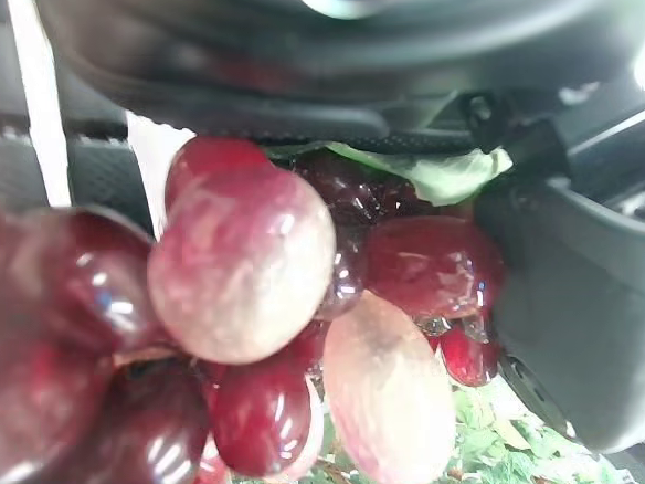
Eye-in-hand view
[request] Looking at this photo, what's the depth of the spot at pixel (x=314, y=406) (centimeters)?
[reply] 7.5 cm or so.
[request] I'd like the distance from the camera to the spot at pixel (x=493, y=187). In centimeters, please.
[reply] I'd estimate 6.5 cm.
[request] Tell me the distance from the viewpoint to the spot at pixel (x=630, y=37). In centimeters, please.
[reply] The camera is 4.4 cm from the spot at pixel (x=630, y=37).
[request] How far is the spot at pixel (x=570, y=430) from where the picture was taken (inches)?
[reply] 2.7 in, roughly.
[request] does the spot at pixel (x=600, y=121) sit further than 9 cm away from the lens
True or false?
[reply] False
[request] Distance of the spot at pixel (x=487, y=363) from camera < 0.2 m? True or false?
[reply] True
